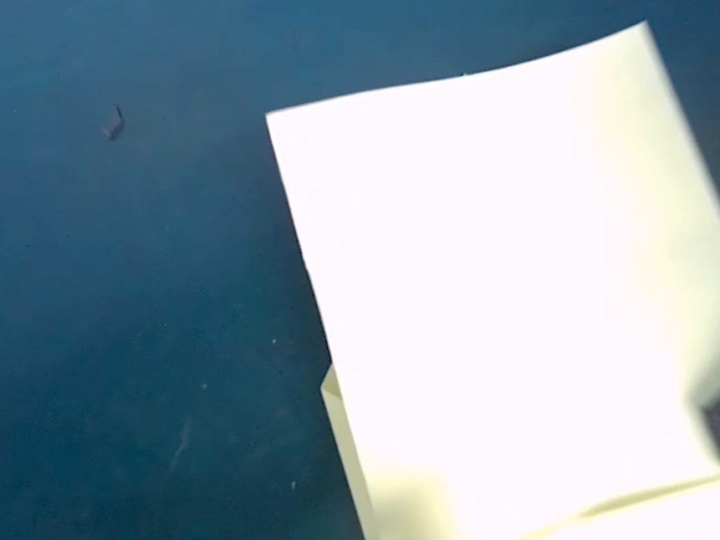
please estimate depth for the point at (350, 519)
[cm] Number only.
14.5
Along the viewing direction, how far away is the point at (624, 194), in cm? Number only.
14.8
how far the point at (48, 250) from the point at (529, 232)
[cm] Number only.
13.4
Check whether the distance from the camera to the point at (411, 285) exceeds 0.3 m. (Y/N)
N
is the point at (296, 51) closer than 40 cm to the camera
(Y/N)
Y
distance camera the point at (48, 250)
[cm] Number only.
16.9
